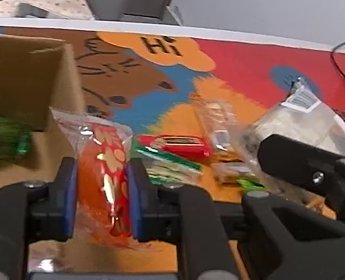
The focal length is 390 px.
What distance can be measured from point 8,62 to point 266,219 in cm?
24.6

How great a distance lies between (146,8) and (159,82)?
1805mm

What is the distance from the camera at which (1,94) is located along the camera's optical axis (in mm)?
291

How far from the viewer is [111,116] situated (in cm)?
38.9

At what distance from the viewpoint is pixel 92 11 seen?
0.978m

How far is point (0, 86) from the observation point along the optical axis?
284 mm

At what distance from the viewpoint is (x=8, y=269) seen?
6.5 cm

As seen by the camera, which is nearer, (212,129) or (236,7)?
(212,129)

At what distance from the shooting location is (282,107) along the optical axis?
194 millimetres

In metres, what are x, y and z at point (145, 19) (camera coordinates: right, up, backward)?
(-0.149, 0.679, -2.141)

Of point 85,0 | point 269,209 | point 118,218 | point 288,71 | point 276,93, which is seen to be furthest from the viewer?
point 85,0

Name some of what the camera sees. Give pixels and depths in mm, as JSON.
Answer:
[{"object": "green packet", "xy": [2, 138], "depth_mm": 272}, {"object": "orange-red snack packet", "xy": [105, 174], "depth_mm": 141}, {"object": "red bar", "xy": [173, 143], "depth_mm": 364}]

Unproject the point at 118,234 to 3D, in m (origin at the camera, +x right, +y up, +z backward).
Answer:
(-0.018, -0.034, -0.134)

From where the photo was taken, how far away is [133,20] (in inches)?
81.89

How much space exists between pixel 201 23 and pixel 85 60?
151.1 centimetres

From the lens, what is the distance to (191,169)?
349 mm

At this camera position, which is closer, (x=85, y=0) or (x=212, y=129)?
(x=212, y=129)

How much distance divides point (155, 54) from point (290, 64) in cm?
25.2
